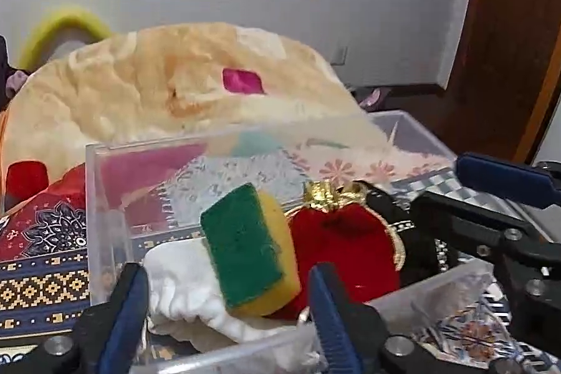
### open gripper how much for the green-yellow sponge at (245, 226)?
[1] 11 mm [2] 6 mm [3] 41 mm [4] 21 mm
[3]

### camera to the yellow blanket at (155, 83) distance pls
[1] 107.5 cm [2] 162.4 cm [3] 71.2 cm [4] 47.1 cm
[3]

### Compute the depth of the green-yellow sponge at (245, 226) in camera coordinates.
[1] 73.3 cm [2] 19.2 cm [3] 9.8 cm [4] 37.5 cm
[2]

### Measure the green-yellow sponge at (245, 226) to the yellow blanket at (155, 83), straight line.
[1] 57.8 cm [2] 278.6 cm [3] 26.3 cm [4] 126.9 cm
[1]

